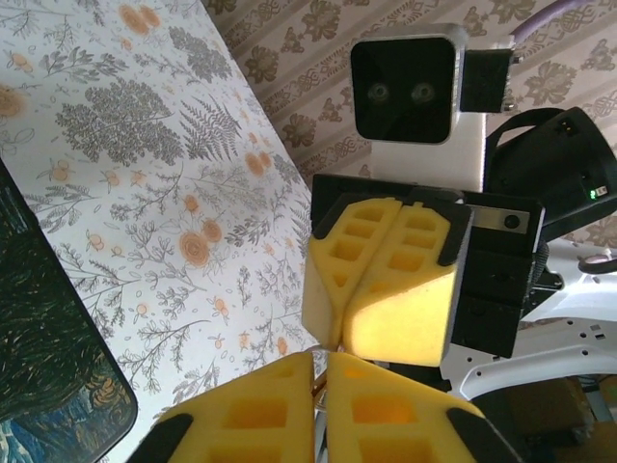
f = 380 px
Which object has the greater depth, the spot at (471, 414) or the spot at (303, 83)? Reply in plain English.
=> Checking the spot at (471, 414) against the spot at (303, 83), the farther from the camera turns out to be the spot at (303, 83).
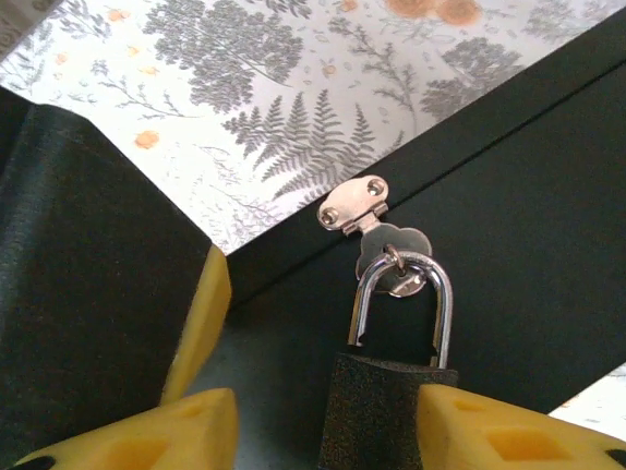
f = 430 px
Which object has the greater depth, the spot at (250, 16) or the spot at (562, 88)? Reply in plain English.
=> Checking the spot at (250, 16) against the spot at (562, 88), the farther from the camera turns out to be the spot at (250, 16).
